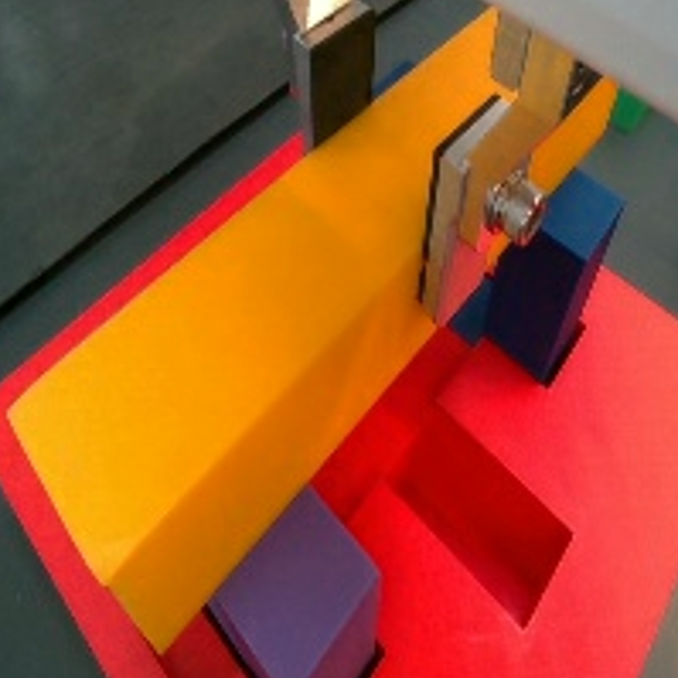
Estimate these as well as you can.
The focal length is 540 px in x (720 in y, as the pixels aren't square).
**Question:** The yellow-orange bar @ (253, 342) — depth, in millimeters? Return JSON.
**Answer:** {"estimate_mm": 111}

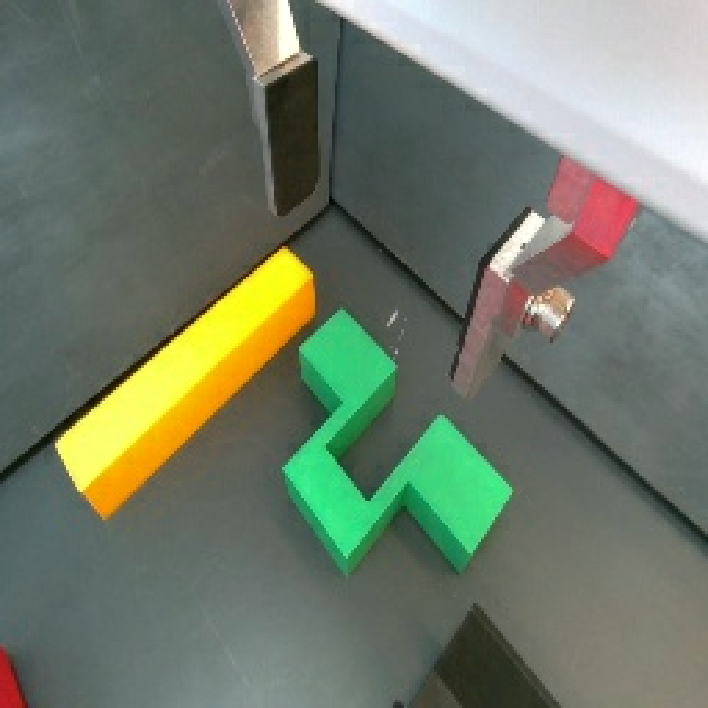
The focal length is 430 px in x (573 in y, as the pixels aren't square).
**Question:** The green notched block @ (349, 507) — depth, in millimeters? Return JSON.
**Answer:** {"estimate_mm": 269}

